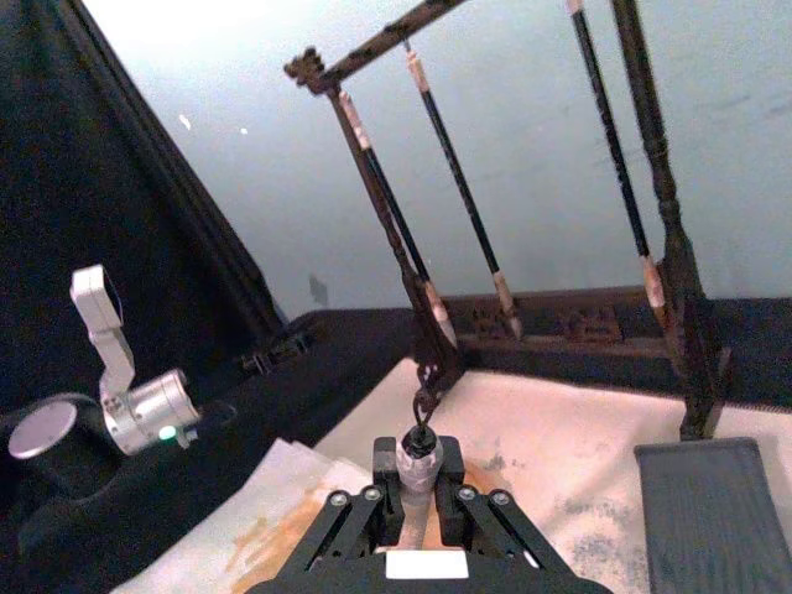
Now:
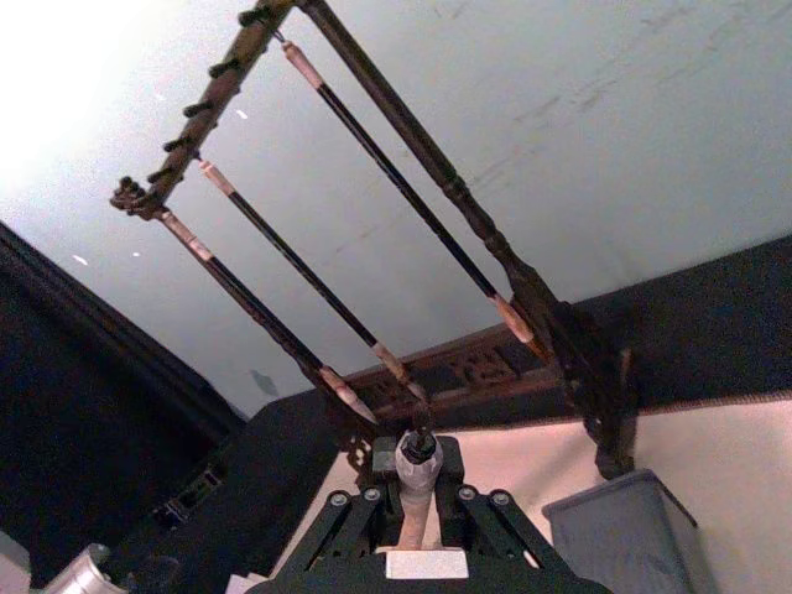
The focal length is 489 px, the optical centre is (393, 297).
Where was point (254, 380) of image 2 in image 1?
[309, 285]
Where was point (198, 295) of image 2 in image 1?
[290, 189]
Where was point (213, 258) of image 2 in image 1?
[370, 148]
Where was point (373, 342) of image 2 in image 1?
[495, 269]
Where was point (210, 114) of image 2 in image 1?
[441, 9]
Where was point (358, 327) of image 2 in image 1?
[487, 250]
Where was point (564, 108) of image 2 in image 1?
[750, 109]
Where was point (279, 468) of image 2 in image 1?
[324, 367]
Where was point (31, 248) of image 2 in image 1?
[141, 97]
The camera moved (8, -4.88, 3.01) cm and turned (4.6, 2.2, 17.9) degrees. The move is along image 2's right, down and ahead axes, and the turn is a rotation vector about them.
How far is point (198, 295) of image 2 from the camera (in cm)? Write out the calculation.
Match in image 1: (290, 189)
Lens distortion: small
With the camera's turn undone = (290, 189) rotated by (-4.6, -2.2, -17.9) degrees = (250, 268)
Parallax in x = 250 - 198 = 52 px
Pixels from centre = 250 - 393 = -143 px
Depth = (focal length * move right - pixels from centre * move ahead) / parallax = (489 * 8 - (-143) * 3.01) / 52 = (3912 - (-430.43)) / 52 = 4342.43 / 52 = 83.5 cm
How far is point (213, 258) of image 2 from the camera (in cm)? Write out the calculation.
Match in image 1: (370, 148)
Lens distortion: small
With the camera's turn undone = (370, 148) rotated by (-4.6, -2.2, -17.9) degrees = (314, 206)
Parallax in x = 314 - 213 = 101 px
Pixels from centre = 314 - 393 = -79 px
Depth = (focal length * move right - pixels from centre * move ahead) / parallax = (489 * 8 - (-79) * 3.01) / 101 = (3912 - (-237.79)) / 101 = 4149.79 / 101 = 41.1 cm
